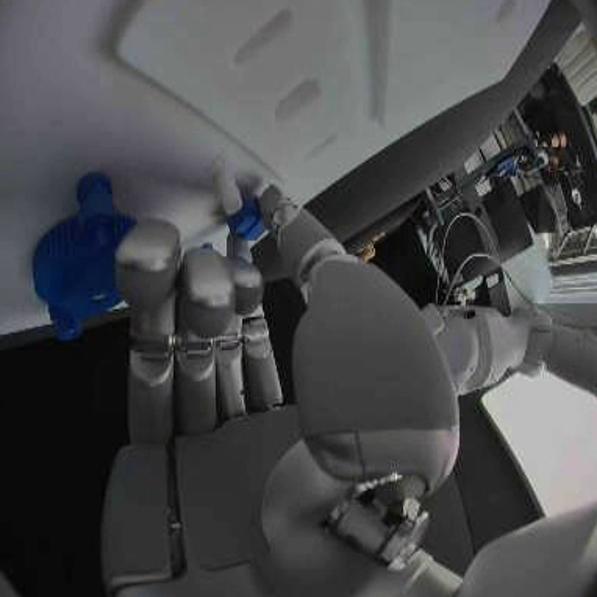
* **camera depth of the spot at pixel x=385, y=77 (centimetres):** 7
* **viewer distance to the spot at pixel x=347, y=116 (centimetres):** 9
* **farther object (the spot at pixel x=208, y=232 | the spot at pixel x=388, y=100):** spot at pixel x=208, y=232
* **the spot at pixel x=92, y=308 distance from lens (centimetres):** 7
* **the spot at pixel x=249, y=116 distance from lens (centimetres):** 6
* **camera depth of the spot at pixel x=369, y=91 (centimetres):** 8
